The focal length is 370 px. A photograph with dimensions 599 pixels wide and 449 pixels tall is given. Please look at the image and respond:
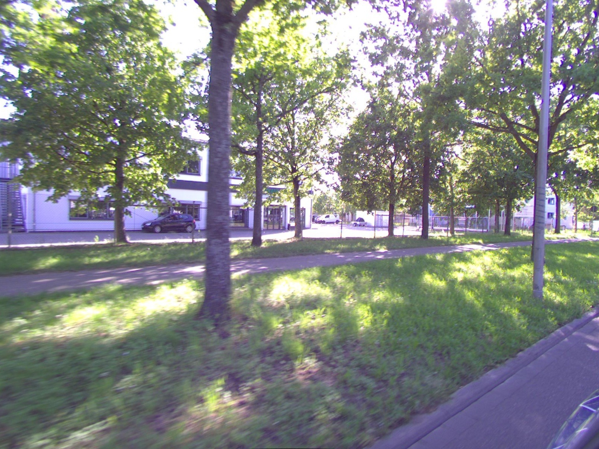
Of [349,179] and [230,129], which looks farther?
[349,179]

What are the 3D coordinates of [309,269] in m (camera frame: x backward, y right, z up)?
(-8.85, 0.23, -1.03)

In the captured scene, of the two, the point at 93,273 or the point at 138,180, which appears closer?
the point at 93,273

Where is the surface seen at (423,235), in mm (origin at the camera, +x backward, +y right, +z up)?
(-22094, 7309, -615)

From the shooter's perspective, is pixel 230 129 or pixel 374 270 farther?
pixel 374 270

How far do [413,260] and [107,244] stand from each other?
10.4 metres

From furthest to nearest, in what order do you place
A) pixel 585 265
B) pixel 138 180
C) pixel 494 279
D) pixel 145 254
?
pixel 138 180 → pixel 585 265 → pixel 145 254 → pixel 494 279

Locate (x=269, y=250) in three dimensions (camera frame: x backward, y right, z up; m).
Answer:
(-12.46, -1.00, -0.82)

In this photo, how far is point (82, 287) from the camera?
19.3 feet

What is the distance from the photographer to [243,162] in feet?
58.2

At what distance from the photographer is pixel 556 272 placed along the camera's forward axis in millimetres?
9540

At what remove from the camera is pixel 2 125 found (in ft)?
37.8

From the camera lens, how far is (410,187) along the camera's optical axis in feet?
77.2

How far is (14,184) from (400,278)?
14069mm

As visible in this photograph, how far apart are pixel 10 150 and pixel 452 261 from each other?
48.1ft

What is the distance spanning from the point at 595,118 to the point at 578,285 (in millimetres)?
5007

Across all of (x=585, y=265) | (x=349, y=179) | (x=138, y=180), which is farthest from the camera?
(x=349, y=179)

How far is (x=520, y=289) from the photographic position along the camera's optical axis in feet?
24.6

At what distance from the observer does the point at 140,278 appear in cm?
680

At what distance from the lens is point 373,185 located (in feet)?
79.2

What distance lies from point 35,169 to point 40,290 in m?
9.17

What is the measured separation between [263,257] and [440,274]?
514 centimetres

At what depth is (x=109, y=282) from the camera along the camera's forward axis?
6487 mm
